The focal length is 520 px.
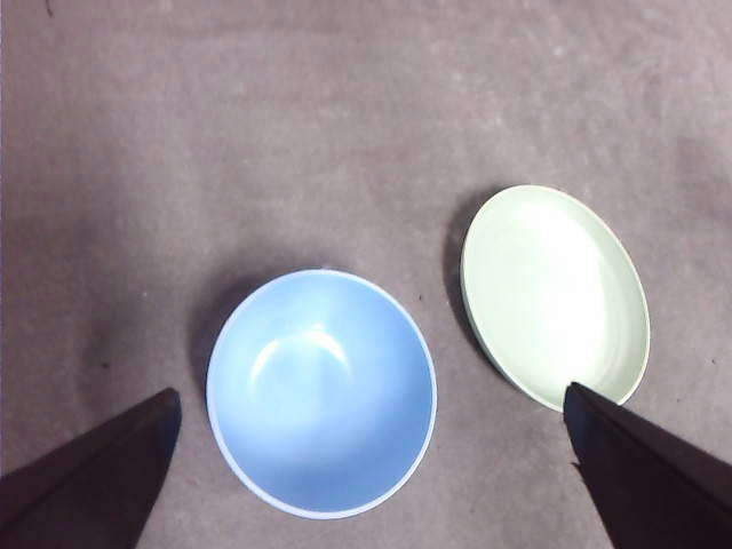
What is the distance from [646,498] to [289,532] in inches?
10.77

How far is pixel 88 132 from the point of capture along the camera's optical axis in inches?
13.28

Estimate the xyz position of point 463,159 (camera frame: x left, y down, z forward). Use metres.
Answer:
(-0.082, -0.106, 0.476)

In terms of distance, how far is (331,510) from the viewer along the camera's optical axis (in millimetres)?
273

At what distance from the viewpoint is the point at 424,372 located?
327mm

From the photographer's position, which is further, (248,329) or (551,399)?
(551,399)

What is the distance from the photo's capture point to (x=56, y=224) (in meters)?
0.311

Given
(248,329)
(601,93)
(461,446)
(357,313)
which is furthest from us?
(601,93)

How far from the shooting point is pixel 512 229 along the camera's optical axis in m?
0.468

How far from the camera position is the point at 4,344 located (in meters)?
0.280

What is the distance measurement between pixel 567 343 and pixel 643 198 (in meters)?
0.234

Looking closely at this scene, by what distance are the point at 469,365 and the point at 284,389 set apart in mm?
150

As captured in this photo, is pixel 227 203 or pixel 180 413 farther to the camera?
pixel 227 203

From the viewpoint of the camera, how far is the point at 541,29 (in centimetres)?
59.9

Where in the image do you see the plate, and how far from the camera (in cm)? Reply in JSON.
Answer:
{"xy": [555, 292], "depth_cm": 46.2}

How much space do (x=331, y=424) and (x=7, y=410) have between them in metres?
0.177

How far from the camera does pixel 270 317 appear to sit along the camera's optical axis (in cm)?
32.2

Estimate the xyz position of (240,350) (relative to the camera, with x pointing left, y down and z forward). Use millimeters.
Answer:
(80, 45, 310)

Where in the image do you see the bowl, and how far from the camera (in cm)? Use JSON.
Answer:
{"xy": [321, 392], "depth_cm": 34.3}
